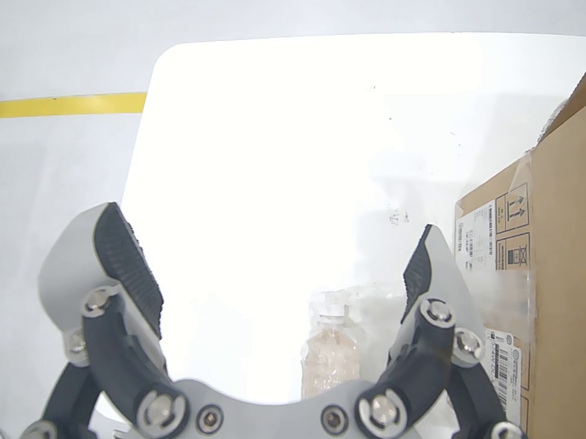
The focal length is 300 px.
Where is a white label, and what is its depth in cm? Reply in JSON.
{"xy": [475, 231], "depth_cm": 27.2}
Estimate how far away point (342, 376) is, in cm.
31.7
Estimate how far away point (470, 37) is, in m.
0.43
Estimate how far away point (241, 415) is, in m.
0.06
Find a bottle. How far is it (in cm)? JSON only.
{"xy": [331, 357], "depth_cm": 32.1}
